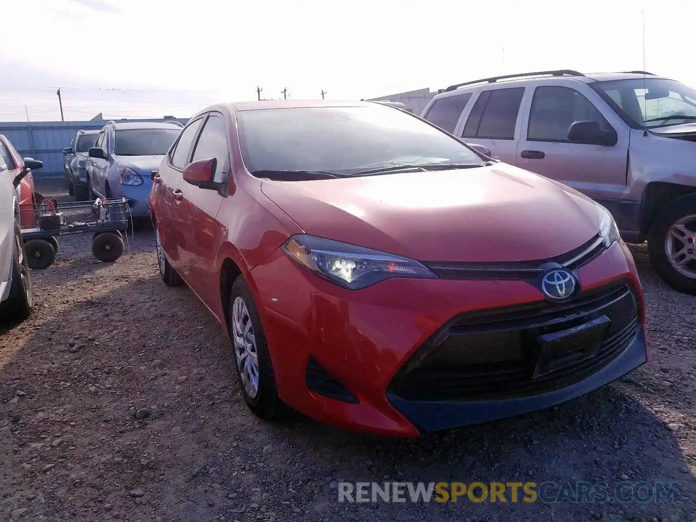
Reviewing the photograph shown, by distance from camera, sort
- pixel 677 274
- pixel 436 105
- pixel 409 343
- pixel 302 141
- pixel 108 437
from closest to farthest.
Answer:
pixel 409 343
pixel 108 437
pixel 302 141
pixel 677 274
pixel 436 105

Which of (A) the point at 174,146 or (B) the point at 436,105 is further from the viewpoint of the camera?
(B) the point at 436,105

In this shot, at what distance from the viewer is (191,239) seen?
3918mm

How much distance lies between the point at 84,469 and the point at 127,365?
1222mm

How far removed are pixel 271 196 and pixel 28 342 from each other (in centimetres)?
262

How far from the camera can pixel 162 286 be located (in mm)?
5738

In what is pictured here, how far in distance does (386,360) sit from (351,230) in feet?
1.89

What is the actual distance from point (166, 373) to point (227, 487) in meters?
1.40

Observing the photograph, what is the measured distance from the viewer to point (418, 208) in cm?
265

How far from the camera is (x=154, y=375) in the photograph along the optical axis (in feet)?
12.1

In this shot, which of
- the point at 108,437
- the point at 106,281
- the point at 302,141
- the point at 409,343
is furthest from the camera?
the point at 106,281

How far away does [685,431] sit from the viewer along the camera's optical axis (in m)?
2.72

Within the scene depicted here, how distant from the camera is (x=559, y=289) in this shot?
7.65ft

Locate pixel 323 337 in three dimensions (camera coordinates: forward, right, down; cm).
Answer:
(235, -10, 31)

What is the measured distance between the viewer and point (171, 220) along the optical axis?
4586 millimetres

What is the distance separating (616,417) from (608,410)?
0.07 m

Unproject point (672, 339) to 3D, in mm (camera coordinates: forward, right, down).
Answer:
(3807, 2095, 509)

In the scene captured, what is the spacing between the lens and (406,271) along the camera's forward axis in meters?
2.31

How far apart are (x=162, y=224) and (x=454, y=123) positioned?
3.64 m

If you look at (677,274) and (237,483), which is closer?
(237,483)

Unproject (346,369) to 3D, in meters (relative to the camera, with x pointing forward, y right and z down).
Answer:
(2.32, -0.01, 0.43)

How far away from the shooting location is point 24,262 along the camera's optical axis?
4867 millimetres

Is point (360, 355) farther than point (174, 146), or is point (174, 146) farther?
point (174, 146)
